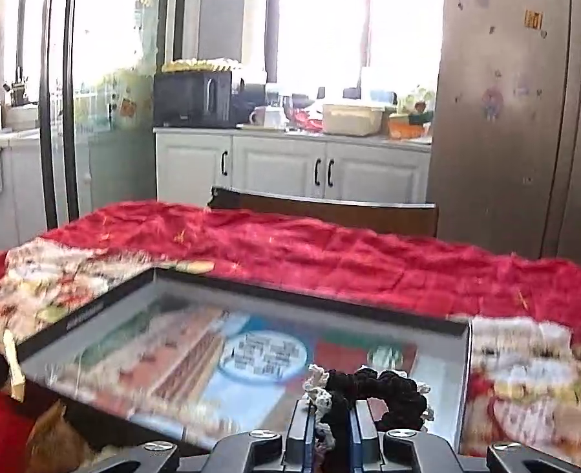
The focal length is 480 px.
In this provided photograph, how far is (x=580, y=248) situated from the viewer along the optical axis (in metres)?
1.300

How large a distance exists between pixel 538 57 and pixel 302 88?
1366mm

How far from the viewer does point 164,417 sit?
30.9 centimetres

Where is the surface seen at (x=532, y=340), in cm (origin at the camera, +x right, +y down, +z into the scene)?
(23.3, 9.6, 41.6)

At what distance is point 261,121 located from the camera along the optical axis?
218.2 centimetres

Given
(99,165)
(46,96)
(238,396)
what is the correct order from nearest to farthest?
(238,396) < (46,96) < (99,165)

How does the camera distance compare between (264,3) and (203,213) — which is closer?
(203,213)

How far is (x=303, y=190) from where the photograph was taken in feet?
6.709

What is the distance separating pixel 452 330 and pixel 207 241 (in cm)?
39.0

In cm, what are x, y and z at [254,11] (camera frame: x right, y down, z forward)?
(-20.8, -119.2, 235.3)

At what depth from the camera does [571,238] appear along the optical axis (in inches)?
51.53

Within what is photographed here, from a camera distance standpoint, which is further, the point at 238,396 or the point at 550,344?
the point at 550,344

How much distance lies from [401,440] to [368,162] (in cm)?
186.6

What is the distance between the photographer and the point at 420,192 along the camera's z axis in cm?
183.9

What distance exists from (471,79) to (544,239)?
541 mm

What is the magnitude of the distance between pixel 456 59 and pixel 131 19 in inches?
64.98

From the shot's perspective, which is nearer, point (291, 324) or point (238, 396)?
point (238, 396)

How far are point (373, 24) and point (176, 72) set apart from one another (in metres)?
0.977

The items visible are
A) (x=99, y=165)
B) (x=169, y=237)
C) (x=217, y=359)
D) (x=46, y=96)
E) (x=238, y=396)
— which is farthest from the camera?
(x=99, y=165)

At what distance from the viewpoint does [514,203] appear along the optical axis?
137.0 cm

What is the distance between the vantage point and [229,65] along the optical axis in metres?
2.221

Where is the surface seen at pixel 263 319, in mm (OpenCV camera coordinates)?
(-26, 77, 447)

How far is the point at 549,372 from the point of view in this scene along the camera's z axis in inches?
14.49
